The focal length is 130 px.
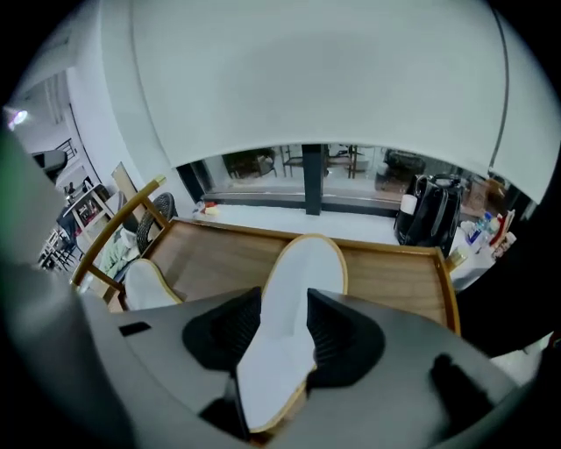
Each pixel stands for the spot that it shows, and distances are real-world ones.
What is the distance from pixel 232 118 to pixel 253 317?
62.6 centimetres

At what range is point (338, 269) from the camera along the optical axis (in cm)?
16.7

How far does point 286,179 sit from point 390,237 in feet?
2.493

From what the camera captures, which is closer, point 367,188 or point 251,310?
point 251,310

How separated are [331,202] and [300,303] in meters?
0.628

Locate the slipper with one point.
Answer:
[301,264]

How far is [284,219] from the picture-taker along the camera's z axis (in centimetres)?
72.7

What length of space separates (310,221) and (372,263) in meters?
0.514

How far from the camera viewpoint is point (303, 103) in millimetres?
341

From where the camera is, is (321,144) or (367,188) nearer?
(321,144)

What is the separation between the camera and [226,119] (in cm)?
43.6

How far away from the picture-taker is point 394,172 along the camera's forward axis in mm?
638

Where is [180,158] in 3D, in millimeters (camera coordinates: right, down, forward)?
(-627, -400, 638)

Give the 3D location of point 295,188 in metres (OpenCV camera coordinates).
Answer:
(0.084, -0.236, 0.852)

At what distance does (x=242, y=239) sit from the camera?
0.844ft

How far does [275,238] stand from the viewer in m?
0.242

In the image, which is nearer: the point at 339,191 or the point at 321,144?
the point at 321,144

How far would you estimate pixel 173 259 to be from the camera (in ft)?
0.833
